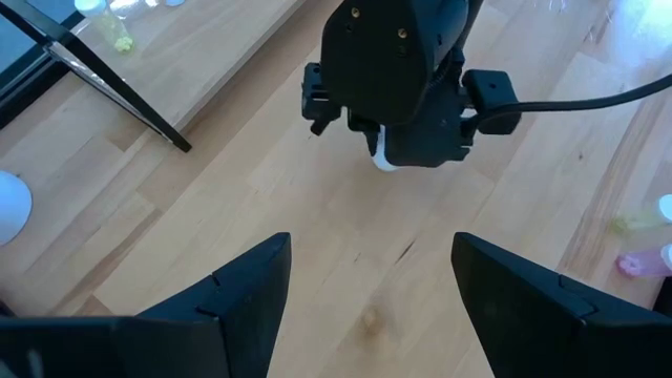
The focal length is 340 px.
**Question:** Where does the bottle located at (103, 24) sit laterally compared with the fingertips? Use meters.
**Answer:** 0.26 to the left

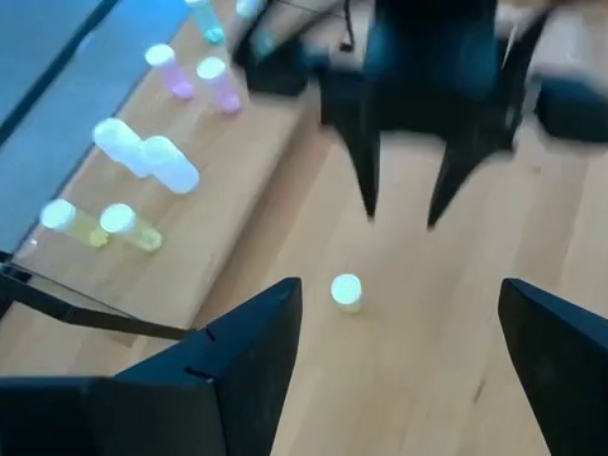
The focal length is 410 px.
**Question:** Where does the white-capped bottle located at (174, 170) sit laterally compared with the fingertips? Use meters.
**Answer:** 0.19 to the left

